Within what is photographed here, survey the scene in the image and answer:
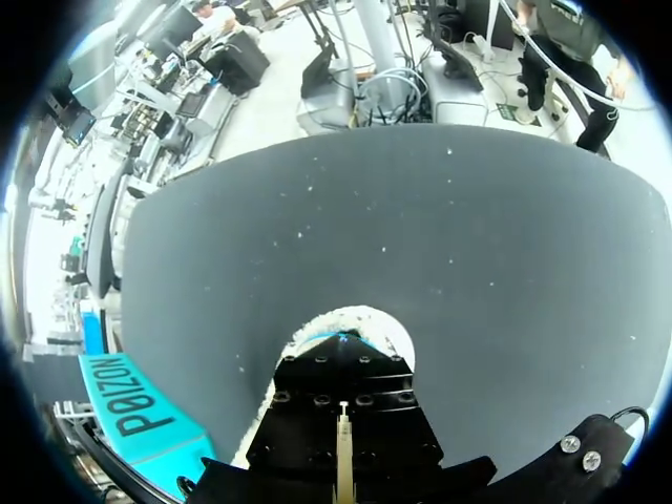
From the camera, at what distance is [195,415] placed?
206 millimetres

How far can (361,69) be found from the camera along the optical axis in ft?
2.980

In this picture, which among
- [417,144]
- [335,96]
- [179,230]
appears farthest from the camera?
[335,96]

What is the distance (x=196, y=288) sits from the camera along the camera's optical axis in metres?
0.223

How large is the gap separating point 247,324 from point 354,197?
0.151 m

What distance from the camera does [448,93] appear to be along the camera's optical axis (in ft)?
1.973

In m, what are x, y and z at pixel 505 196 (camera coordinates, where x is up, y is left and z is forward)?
(0.049, -0.130, 0.137)

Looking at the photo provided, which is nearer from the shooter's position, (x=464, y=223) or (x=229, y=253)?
(x=464, y=223)

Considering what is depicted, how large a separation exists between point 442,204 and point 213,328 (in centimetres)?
25.2

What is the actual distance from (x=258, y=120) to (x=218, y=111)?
1.474 feet

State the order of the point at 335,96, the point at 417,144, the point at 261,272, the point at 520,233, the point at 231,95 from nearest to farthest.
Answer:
the point at 520,233 → the point at 417,144 → the point at 261,272 → the point at 335,96 → the point at 231,95

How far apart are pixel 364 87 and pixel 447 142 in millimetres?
736

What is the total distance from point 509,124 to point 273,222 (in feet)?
4.231

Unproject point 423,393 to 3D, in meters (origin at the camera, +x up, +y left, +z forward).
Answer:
(-0.101, -0.061, 0.136)

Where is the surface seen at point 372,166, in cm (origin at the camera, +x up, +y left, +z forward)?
(7.7, -2.6, 17.5)

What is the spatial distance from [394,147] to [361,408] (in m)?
0.187

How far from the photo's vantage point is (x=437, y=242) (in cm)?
15.1

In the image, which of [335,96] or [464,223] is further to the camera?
[335,96]

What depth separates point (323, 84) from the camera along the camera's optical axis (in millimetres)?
757

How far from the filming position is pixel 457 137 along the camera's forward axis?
15.5cm

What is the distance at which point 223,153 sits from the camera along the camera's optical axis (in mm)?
1361

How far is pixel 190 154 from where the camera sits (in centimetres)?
142.5

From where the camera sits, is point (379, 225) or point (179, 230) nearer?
point (379, 225)
